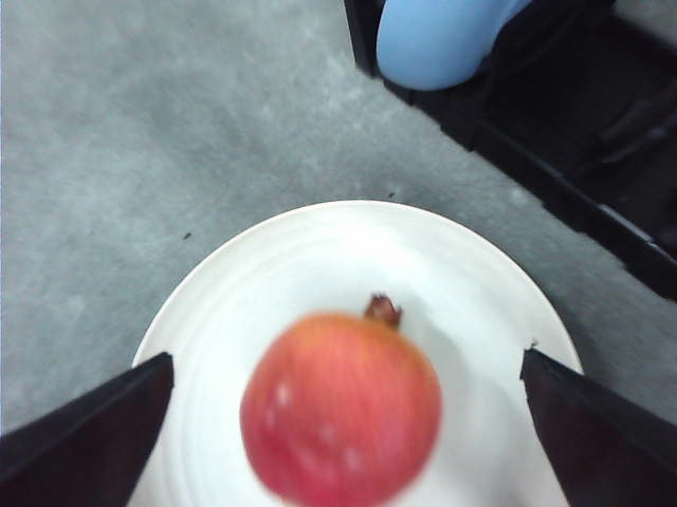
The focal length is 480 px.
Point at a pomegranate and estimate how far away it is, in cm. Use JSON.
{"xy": [342, 406], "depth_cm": 16.4}
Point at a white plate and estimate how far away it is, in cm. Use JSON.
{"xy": [473, 306], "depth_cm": 22.9}
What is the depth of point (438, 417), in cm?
18.1
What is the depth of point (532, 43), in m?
0.257
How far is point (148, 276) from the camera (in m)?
0.271
